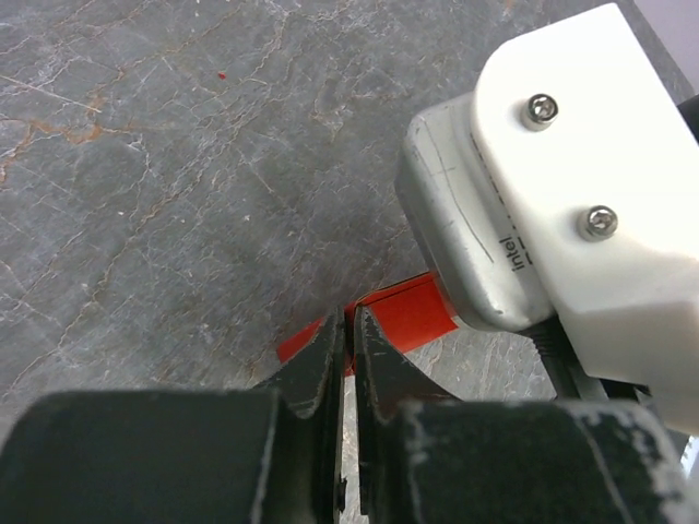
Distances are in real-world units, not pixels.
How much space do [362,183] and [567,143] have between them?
0.714 feet

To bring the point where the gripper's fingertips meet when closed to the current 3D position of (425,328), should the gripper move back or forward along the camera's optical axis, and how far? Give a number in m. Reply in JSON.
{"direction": "forward", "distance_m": 0.027}

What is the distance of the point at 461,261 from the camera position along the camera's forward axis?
0.231 ft

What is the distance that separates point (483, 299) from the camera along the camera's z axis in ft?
0.224

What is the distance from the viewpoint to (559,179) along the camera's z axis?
0.214 ft

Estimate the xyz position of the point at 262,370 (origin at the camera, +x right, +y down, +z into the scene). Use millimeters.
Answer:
(-49, 56, 222)

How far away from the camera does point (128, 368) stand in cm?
19.7

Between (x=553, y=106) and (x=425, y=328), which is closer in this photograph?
(x=553, y=106)

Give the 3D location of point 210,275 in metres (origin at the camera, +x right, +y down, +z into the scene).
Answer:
(-0.076, 0.007, 0.224)

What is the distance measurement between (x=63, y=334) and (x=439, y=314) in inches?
6.55

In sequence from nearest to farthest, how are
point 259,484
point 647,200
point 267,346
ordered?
point 259,484 → point 647,200 → point 267,346

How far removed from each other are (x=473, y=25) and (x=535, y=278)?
1.252ft

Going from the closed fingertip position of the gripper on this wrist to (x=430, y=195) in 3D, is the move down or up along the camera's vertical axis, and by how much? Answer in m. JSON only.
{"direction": "up", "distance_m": 0.031}

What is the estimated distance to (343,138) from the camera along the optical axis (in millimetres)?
283

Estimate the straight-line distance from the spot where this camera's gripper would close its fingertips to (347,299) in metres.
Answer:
0.104

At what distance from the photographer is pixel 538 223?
0.211 feet

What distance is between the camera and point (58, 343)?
18.8 centimetres

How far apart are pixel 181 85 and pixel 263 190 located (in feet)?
0.251

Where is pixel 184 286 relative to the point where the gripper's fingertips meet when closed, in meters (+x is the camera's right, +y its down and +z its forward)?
(-0.085, -0.008, 0.067)

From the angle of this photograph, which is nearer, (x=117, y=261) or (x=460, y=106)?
(x=460, y=106)

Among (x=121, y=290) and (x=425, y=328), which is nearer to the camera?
(x=425, y=328)

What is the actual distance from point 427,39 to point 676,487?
0.372 meters

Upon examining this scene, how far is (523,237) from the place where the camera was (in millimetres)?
66

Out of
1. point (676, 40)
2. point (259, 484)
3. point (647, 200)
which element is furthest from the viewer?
point (676, 40)

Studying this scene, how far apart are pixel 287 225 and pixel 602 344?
205 mm

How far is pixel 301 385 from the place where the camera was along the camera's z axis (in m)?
0.082

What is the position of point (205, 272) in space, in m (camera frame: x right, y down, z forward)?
(-0.078, 0.005, 0.223)
